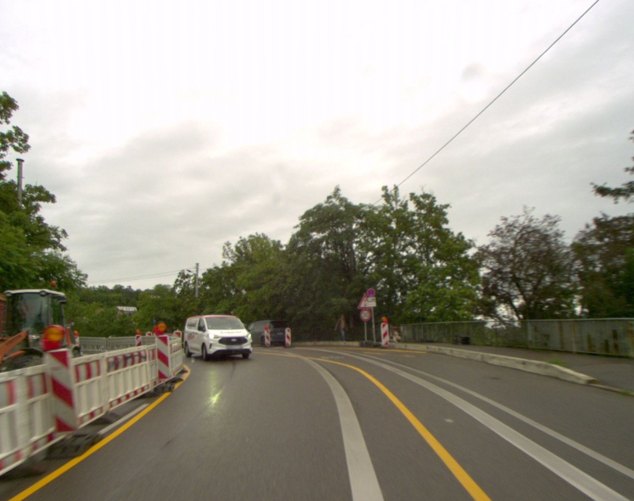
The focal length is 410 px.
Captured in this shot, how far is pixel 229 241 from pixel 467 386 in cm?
4594

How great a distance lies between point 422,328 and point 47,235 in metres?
19.8

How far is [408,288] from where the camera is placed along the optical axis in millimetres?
28085

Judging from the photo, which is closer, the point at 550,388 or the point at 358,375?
the point at 550,388

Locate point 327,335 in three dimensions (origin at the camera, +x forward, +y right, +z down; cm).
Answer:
(3157, 78, 664)

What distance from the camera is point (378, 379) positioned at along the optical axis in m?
10.2

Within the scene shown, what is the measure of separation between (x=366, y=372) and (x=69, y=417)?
8.28 m

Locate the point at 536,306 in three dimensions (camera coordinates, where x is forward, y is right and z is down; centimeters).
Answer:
(1381, 721, 190)

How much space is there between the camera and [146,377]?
27.1ft

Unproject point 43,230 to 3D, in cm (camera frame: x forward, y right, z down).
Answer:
(2219, -1488, -103)

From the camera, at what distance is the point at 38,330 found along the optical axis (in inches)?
398

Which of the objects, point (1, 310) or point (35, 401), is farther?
point (1, 310)

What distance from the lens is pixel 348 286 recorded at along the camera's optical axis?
28061 mm

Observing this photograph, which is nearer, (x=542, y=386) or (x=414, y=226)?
(x=542, y=386)

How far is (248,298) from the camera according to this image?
4001 centimetres

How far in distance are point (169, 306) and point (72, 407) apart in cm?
4016

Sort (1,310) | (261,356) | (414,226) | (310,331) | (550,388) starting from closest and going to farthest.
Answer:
(550,388), (1,310), (261,356), (414,226), (310,331)

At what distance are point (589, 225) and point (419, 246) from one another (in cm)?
1550

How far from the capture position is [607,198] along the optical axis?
61.3 ft

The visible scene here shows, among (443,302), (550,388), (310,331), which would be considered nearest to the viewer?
(550,388)

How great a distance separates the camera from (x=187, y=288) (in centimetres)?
4823

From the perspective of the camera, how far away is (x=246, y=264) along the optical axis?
48760 mm

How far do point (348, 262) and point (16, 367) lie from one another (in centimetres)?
2251
